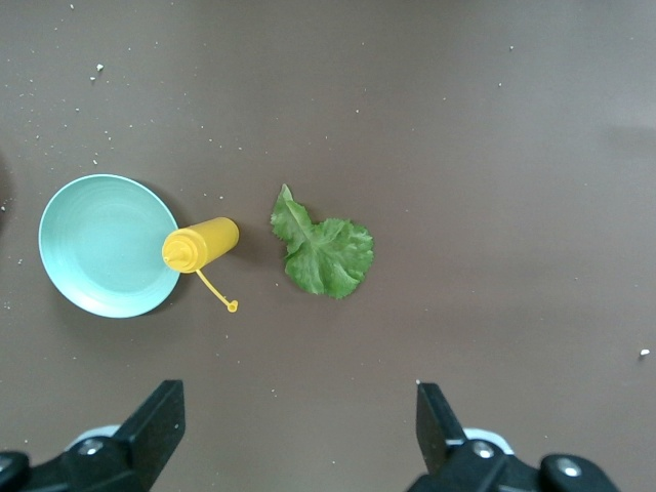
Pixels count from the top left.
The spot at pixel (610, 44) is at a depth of 20 in.
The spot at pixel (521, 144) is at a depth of 21 in.
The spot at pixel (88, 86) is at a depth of 21 in.
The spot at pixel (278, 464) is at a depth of 24 in.
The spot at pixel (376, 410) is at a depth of 24 in.
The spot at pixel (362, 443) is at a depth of 24 in.
